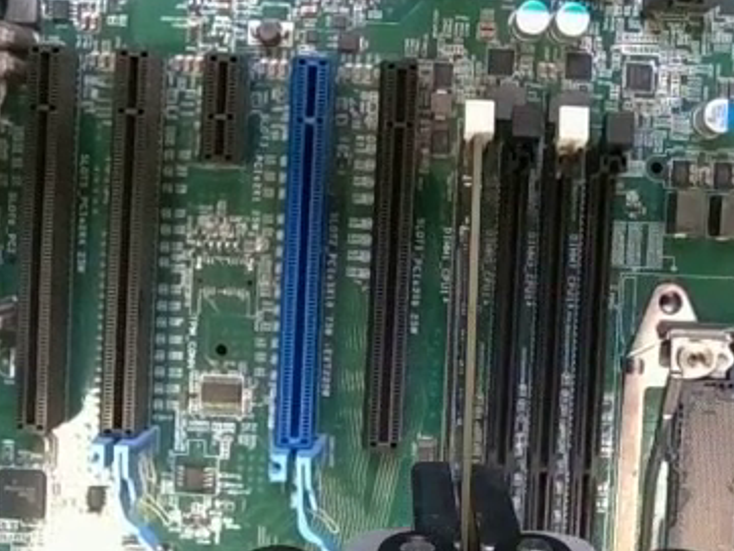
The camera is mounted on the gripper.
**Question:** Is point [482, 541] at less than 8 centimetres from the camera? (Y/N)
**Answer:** N

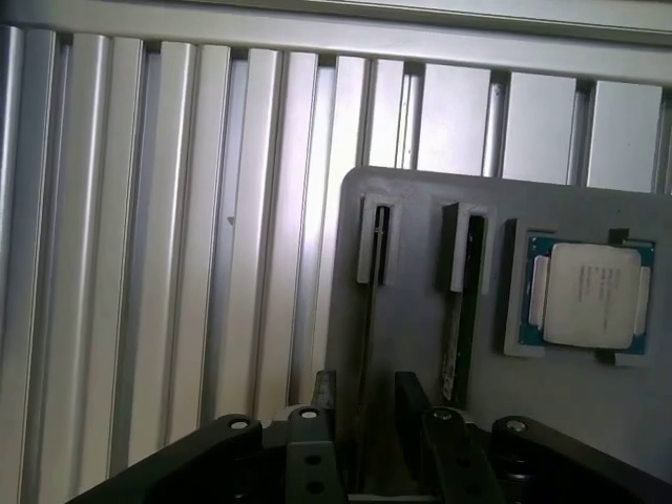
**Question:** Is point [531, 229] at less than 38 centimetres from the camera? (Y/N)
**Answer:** Y

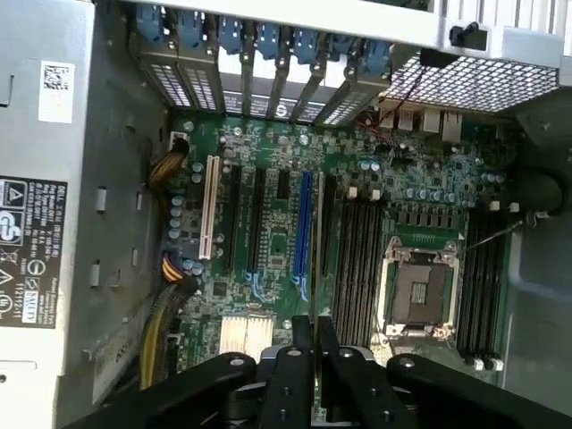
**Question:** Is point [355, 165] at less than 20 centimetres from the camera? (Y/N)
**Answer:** N

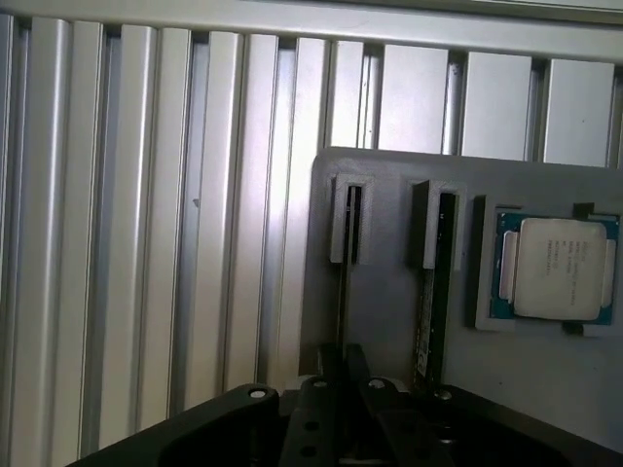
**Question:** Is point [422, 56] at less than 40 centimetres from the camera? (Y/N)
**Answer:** Y

